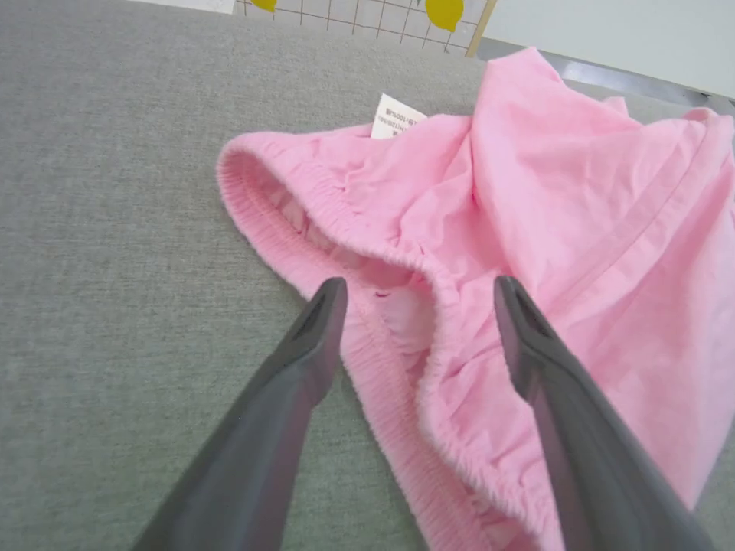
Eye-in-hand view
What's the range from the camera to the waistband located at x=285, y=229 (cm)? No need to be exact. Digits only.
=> 16
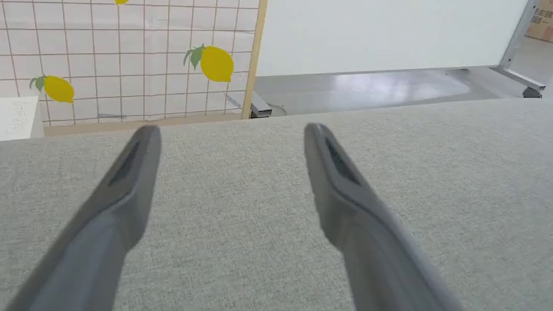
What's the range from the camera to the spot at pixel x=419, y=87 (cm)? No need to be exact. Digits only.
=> 140
